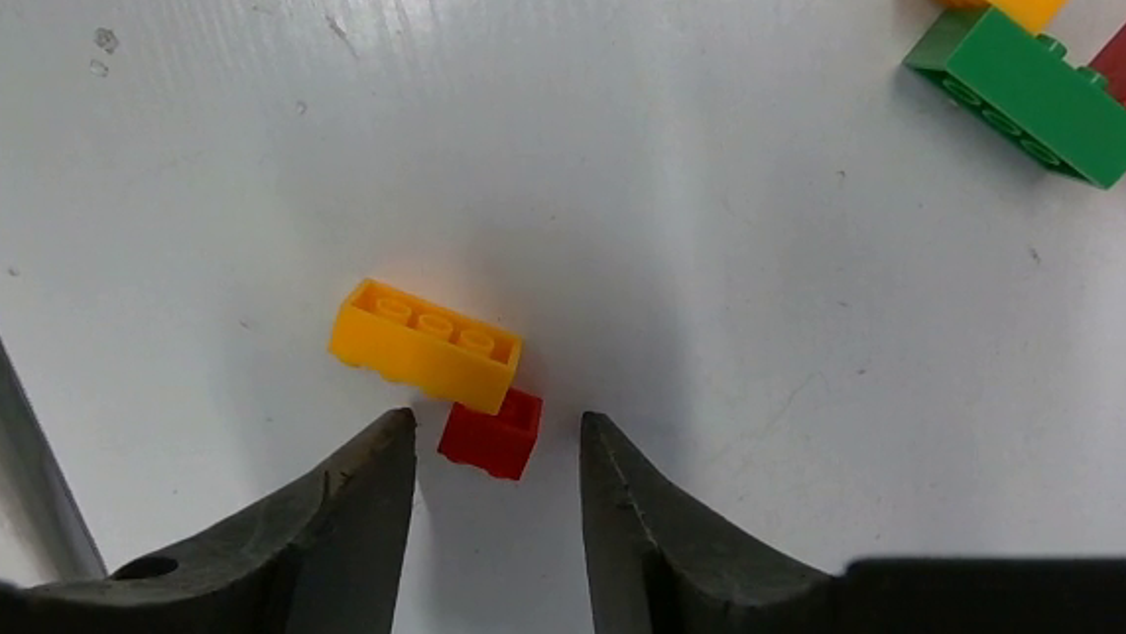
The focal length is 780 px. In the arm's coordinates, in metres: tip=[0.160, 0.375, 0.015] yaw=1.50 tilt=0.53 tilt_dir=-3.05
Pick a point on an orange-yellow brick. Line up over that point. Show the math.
Orange-yellow brick: at (424, 347)
Where the gripper would land: (494, 430)
Offset right in the picture ≈ -0.010 m
Offset up in the picture ≈ 0.021 m
Picture right, in the arm's axes = (cos(yaw), sin(yaw)) = (cos(1.50), sin(1.50)) = (0.071, 0.997)
Picture up, in the arm's axes = (-sin(yaw), cos(yaw)) = (-0.997, 0.071)
Move = offset right × picture right + offset up × picture up = -0.010 × (0.071, 0.997) + 0.021 × (-0.997, 0.071) = (-0.022, -0.008) m
New position = tip + move = (0.160, 0.375) + (-0.022, -0.008) = (0.138, 0.367) m
Distance to move = √((-0.022)² + (-0.008)²) = 0.023 m
Lined up already (within 0.02 m)? 0.023 ≥ 0.02, so no
